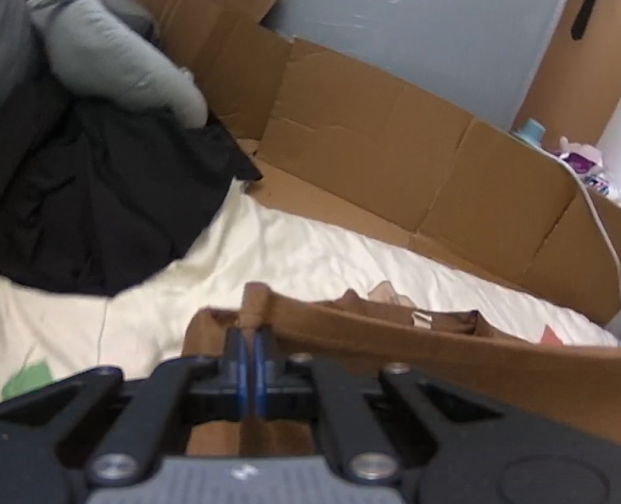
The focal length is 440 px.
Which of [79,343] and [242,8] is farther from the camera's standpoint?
[242,8]

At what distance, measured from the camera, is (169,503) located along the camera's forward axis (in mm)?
50

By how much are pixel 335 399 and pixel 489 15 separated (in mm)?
656

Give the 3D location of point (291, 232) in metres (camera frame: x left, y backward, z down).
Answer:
(0.024, -0.551, -0.025)

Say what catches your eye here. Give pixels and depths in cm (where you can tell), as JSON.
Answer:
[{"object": "brown garment", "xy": [516, 367]}, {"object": "grey neck pillow", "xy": [119, 53], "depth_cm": 38.4}, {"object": "cream bed sheet", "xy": [309, 254], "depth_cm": 53.4}]

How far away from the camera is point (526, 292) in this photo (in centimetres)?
70.6

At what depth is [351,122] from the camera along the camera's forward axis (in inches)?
25.85

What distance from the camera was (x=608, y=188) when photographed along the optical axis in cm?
64.1

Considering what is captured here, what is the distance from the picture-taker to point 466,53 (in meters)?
0.587

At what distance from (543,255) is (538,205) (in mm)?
93

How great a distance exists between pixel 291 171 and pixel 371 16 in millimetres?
287

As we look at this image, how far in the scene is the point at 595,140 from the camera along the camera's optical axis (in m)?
0.820

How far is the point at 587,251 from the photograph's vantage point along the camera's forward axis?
0.645 metres

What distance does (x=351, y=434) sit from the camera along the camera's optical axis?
7.1cm

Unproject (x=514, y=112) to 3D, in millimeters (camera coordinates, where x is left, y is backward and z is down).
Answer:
(-344, -638, -220)

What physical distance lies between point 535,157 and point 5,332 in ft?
2.329

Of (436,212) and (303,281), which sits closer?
(303,281)
